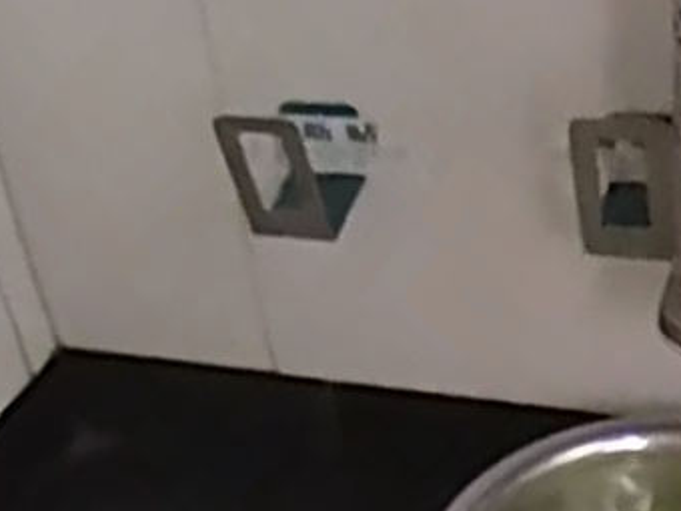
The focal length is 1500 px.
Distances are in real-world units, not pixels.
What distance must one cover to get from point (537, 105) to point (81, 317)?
0.292 meters

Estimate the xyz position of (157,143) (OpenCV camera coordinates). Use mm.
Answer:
(-90, -55, 745)

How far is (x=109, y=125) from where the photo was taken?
0.749 meters

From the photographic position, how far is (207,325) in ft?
2.575

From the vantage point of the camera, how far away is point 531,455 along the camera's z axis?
2.205ft

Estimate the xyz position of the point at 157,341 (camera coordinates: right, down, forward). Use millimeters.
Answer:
(-96, 45, 797)

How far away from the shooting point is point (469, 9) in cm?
64.3

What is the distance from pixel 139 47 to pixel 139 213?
10.0 cm

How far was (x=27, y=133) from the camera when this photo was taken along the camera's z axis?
763 millimetres

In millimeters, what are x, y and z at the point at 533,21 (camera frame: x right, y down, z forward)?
(82, -99, 631)

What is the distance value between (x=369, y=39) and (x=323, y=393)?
206 millimetres

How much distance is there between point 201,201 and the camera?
75.5 cm

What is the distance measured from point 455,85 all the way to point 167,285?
0.205m

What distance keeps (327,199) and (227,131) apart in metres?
0.064

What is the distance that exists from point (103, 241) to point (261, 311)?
91 mm

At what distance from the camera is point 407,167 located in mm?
708

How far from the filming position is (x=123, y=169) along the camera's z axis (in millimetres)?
764

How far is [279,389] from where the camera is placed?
790mm
